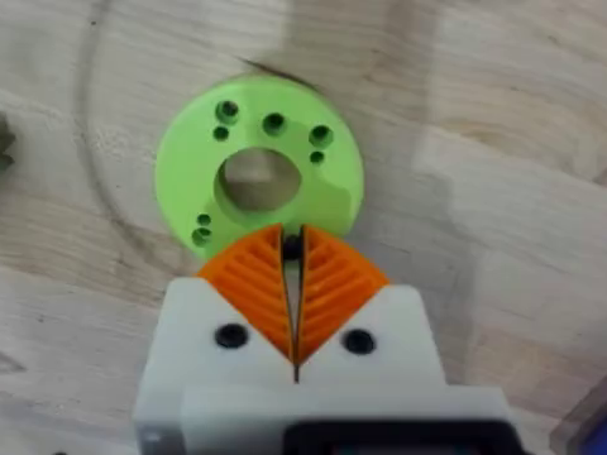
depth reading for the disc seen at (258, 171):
21.0 centimeters
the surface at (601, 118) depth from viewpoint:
20.7 centimeters
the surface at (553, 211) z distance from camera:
22.6 centimeters
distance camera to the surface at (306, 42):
18.8 centimeters
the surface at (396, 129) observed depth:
20.6 centimeters
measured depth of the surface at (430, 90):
19.9 centimeters
